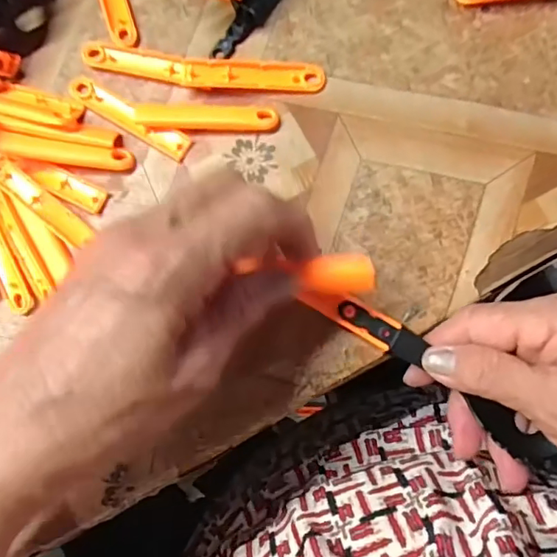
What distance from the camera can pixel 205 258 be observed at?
17.7 centimetres

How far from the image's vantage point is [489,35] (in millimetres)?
278

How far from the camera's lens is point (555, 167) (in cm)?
26.6

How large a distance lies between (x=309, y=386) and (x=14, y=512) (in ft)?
0.45

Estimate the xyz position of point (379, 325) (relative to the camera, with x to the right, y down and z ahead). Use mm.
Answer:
(48, 23, 251)

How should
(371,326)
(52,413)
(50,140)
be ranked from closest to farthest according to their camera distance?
(52,413), (371,326), (50,140)

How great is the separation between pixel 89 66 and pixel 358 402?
279 millimetres

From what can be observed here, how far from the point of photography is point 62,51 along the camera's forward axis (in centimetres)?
29.8

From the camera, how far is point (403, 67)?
0.28 m

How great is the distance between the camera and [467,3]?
0.28 metres

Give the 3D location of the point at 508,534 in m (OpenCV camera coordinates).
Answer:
(0.093, 0.104, 0.211)

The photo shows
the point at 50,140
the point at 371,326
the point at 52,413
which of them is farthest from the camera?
the point at 50,140

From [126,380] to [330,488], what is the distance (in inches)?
6.45

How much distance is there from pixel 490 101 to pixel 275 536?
255 millimetres

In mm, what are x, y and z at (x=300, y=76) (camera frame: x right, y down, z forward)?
(12, -109, 281)

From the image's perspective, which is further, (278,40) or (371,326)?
(278,40)

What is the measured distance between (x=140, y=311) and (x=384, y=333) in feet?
0.42

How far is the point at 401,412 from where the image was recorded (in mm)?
345

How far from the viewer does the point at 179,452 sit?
26.0cm

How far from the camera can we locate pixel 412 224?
0.27 metres

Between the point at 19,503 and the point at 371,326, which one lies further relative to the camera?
the point at 371,326

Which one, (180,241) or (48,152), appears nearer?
(180,241)

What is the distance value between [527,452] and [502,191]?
128 millimetres
